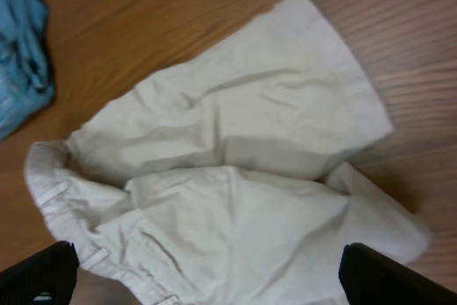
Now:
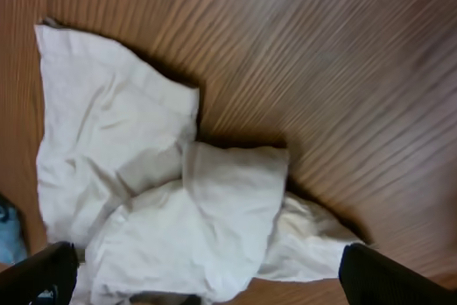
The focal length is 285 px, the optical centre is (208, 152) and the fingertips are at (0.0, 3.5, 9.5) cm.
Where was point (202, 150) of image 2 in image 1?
[360, 177]
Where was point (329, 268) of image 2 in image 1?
out of view
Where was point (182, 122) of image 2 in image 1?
[359, 144]
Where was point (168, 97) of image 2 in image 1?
[368, 120]
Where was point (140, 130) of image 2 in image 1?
[303, 123]
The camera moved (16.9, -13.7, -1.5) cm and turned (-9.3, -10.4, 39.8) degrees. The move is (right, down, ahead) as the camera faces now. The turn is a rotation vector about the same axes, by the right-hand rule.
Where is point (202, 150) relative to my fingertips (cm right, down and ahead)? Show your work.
Same point in image 1: (360, 177)
Lens distortion: small
Corrected for the turn = (360, 177) rotated by (9.3, 10.4, -39.8) degrees = (397, -4)
Shift in x = 397 - 202 = 195 px
Pixels from centre = 397 - 208 = 189 px
Depth = (focal length * move right - pixels from centre * move ahead) / shift = (285 * 16.9 - 189 * (-1.5)) / 195 = (4816.5 - (-283.5)) / 195 = 5100 / 195 = 26.2 cm
Right of the camera = (x - centre x) * depth / focal length = (202 - 208) * 26.2 / 285 = -0.6 cm
Down from the camera = (y - centre y) * depth / focal length = (150 - 152) * 26.2 / 285 = -0.2 cm
From the fingertips = (right, down, depth) - fingertips = (-0.6, -0.2, 26.2) - (0.0, 3.5, 9.5) = (-0.6, -3.7, 16.7) cm
Between the fingers? no
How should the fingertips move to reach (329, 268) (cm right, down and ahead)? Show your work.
Same point in image 1: out of view, so can't triangulate
Estimated depth ~ 26.7 cm
Right of the camera ~ 11.5 cm
Down from the camera ~ 10.9 cm
From the fingertips = (right, down, depth) - fingertips = (11.5, 10.9, 26.7) - (0.0, 3.5, 9.5) = (11.5, 7.4, 17.2) cm
Between the fingers? no
